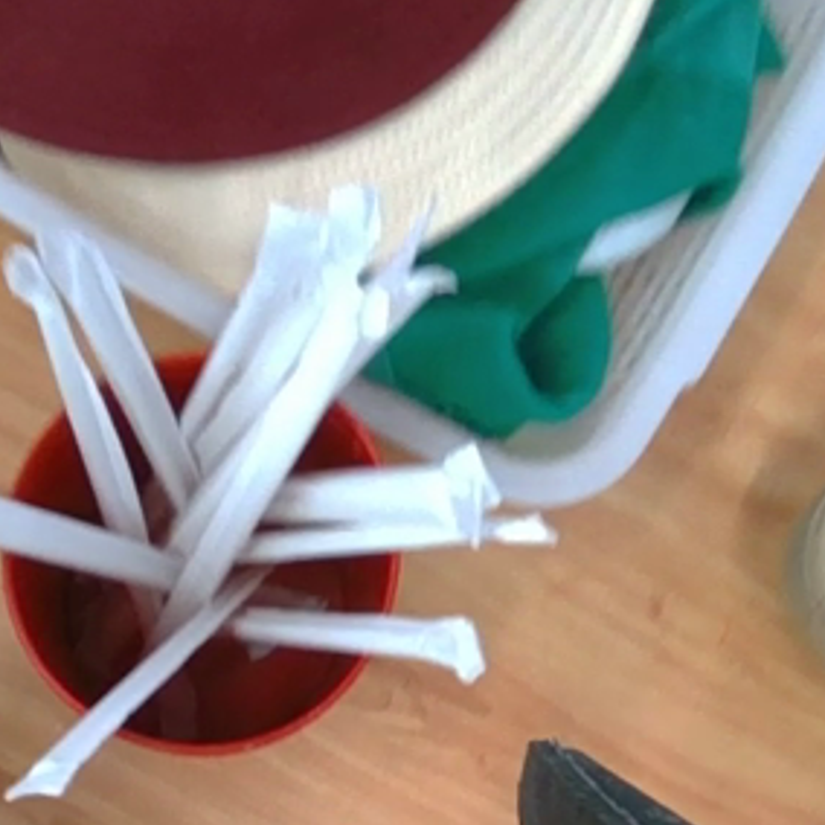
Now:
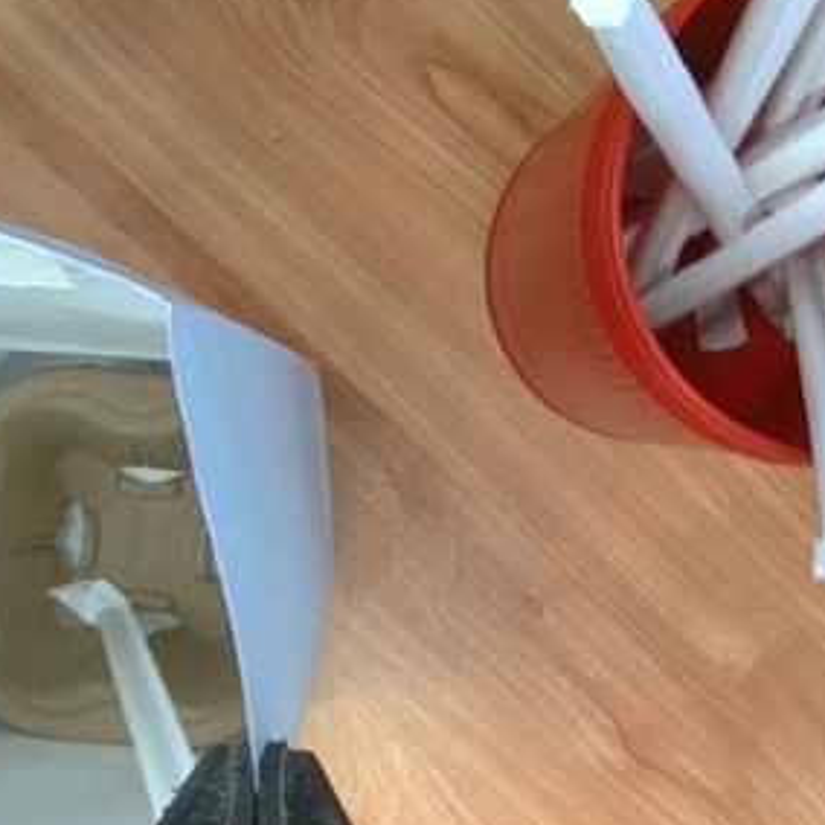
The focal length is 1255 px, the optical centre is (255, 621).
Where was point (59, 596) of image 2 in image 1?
out of view
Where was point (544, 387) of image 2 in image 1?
hidden
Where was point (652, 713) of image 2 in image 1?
out of view
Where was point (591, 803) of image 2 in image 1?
out of view
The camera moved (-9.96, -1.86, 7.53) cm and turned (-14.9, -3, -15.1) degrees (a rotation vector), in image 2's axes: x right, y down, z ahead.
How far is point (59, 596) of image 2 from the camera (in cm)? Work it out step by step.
In image 1: out of view, so can't triangulate
Depth ≈ 35.9 cm
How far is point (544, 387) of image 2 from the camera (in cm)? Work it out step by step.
In image 1: hidden, so can't triangulate
Depth ≈ 36.8 cm
